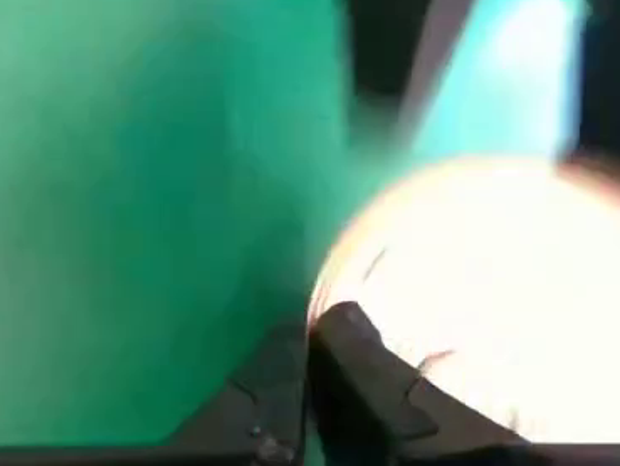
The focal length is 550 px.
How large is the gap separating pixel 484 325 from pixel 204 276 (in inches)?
2.48

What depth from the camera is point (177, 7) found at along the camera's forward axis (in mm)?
138

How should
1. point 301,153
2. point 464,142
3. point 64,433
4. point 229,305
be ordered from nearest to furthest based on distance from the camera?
point 64,433
point 229,305
point 301,153
point 464,142

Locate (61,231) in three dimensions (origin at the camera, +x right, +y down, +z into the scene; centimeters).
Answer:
(-4.8, 0.0, 10.1)

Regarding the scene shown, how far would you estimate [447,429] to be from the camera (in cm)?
6.2

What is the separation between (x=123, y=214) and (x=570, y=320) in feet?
0.335

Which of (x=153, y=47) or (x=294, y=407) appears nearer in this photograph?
(x=294, y=407)

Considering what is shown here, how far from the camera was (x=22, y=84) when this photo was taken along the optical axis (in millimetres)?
105

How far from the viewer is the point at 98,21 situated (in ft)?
0.399

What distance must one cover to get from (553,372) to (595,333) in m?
0.014

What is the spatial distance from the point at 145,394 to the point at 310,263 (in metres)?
0.054

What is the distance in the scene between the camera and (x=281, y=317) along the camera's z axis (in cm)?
12.7

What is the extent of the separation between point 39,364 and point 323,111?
10.5 centimetres

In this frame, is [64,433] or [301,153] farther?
[301,153]

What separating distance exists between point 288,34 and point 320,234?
0.208 ft

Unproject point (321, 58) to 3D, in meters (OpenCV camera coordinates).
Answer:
(0.003, -0.054, 0.169)

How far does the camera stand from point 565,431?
0.120m

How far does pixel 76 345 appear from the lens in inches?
3.77

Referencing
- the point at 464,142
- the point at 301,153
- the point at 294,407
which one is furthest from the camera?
the point at 464,142

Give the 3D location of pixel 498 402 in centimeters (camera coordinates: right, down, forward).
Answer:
(4.0, 3.6, 11.9)

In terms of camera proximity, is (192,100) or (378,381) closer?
(378,381)

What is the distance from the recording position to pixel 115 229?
10.8 centimetres

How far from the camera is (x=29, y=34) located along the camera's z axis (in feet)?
0.359
